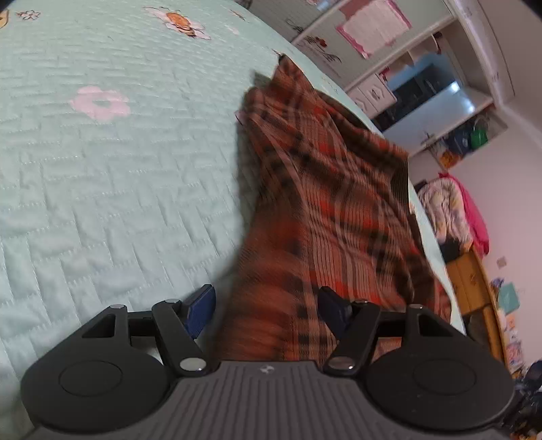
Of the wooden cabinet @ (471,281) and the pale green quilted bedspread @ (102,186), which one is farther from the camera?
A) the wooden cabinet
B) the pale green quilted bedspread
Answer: A) the wooden cabinet
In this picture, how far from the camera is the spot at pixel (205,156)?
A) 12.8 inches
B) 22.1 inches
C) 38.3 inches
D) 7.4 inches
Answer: D) 7.4 inches
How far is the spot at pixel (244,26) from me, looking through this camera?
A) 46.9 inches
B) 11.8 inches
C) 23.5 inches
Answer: C) 23.5 inches
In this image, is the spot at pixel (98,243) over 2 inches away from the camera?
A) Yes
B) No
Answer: A) Yes
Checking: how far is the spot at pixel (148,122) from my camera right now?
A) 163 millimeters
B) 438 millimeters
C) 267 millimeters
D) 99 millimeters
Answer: A) 163 millimeters
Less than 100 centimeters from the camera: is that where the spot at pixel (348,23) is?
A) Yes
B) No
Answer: B) No
